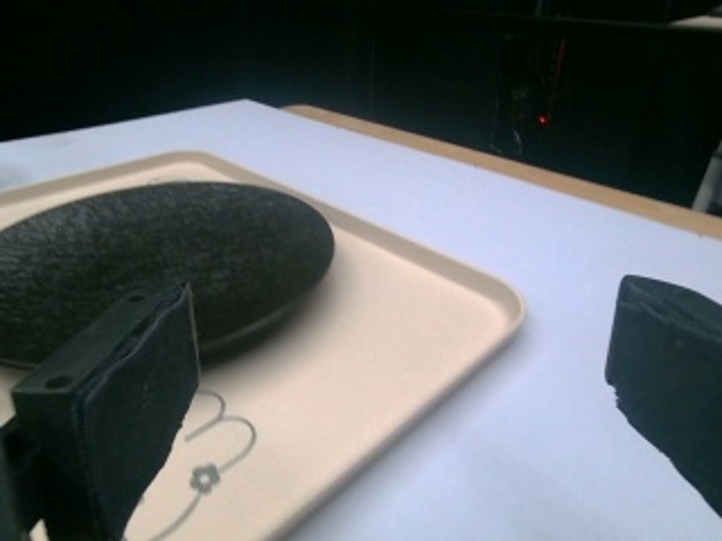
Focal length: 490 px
> Now find how far the rabbit drawing at [210, 451] is from the plate at [131, 271]. Report lengths in metres. Just the number.
0.154
> From the camera, how far is the plate at [131, 271] (metres)? Just the number.
0.302
> Does the spot at [276, 134] appear closer to the camera than the rabbit drawing at [210, 451] in this picture?
no
> For this image, determine the depth of the spot at [143, 267]. Report lengths in metres. Just the number.
0.305
> the spot at [492, 30] vs the spot at [465, 224], which is further away
spot at [492, 30]
